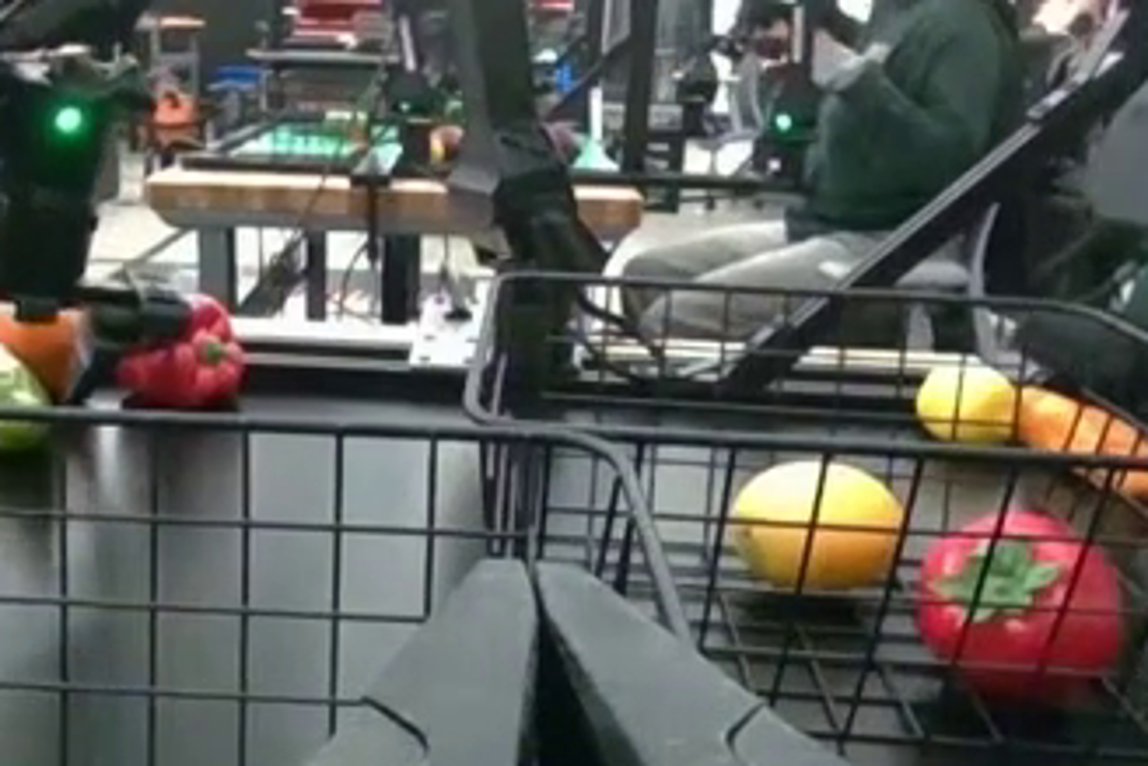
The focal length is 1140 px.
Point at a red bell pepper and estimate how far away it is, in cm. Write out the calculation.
Pixel: (1016, 585)
Endpoints: (922, 605), (1121, 605)
Size in the image = 1121 - 922 = 199 px
Real size: about 7.0 cm
Depth = focal length * real size / size in the image = 1140 * 7.0 / 199 = 40.1 cm
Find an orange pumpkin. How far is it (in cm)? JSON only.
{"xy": [36, 341], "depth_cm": 66.8}
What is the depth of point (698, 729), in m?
0.07
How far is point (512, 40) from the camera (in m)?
0.69
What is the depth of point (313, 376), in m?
0.78
